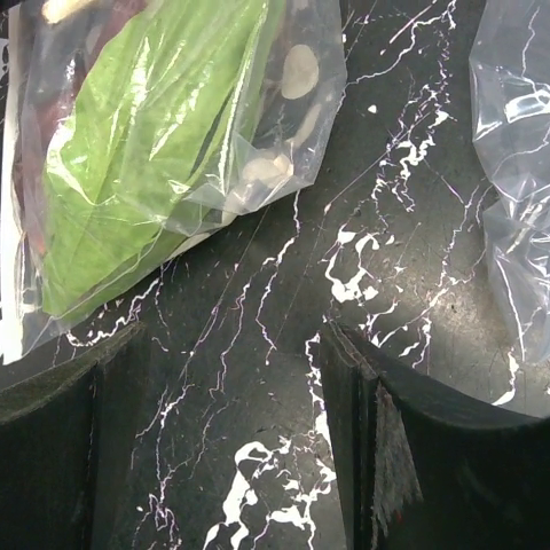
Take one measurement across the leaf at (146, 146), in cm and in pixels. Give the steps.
True size ≈ 7.0 cm
Endpoints: (72, 110), (204, 175)
Apparent size = sqrt((204 - 72)^2 + (175 - 110)^2) = 147 px
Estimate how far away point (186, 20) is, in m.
0.194
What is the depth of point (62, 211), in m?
0.215
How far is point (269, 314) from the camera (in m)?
0.260
